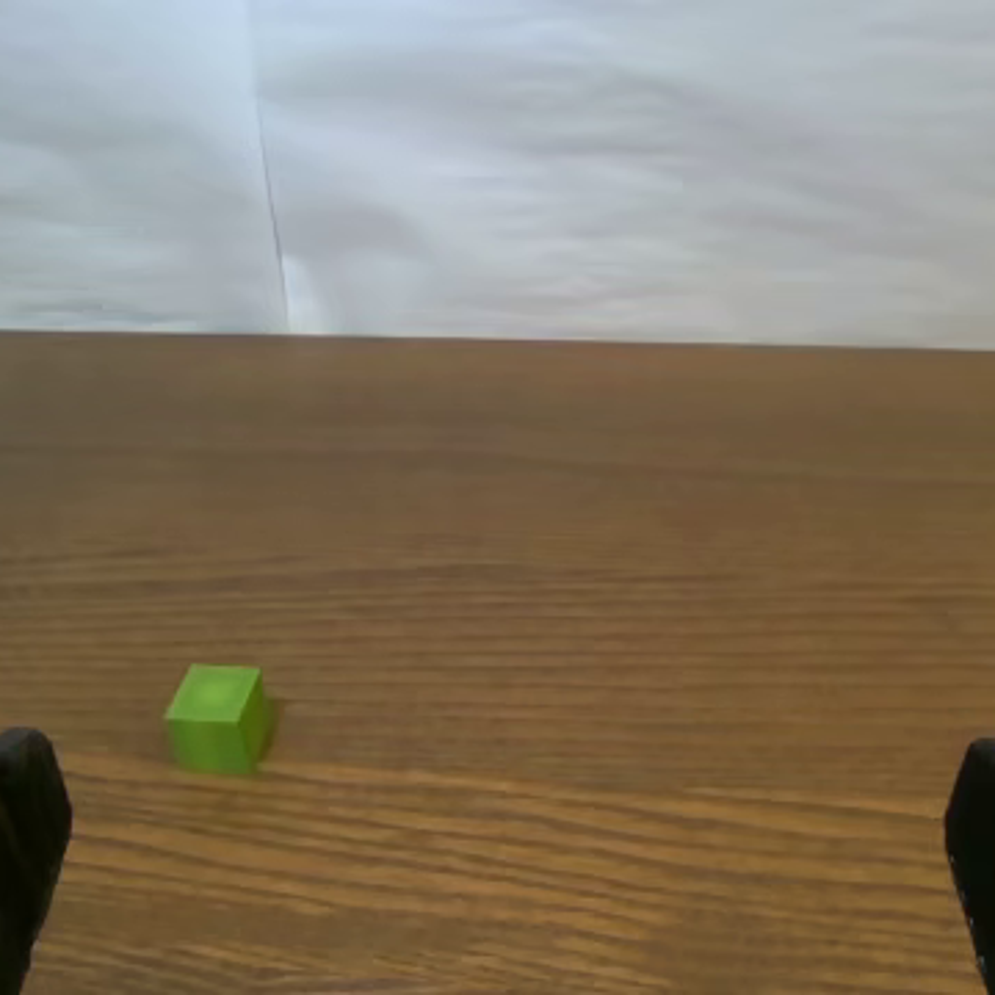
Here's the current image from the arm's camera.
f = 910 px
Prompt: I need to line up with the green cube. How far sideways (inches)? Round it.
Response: left: 4

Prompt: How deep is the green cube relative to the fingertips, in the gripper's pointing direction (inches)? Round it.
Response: 6

